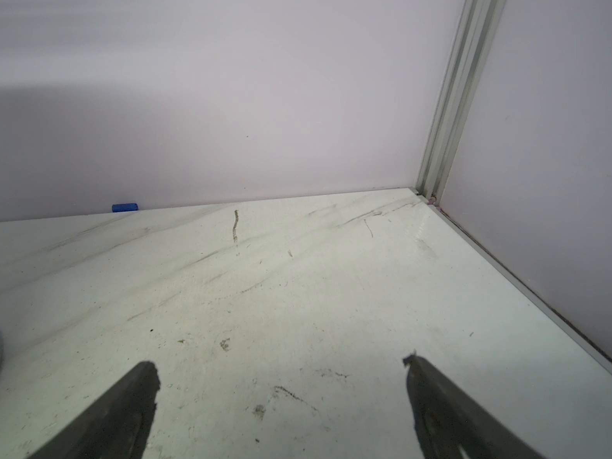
the spot at pixel (143, 297) vs the spot at pixel (178, 113) nearer camera: The spot at pixel (143, 297).
which farther the spot at pixel (307, 314) vs the spot at pixel (120, 61): The spot at pixel (120, 61).
distance between the spot at pixel (356, 309) and the spot at pixel (423, 151): 316 millimetres.
the spot at pixel (423, 151) z-depth: 455 millimetres.
the spot at pixel (196, 120) distance to camera: 349 millimetres.
distance between the spot at pixel (178, 113) and the spot at pixel (143, 297): 235 millimetres.
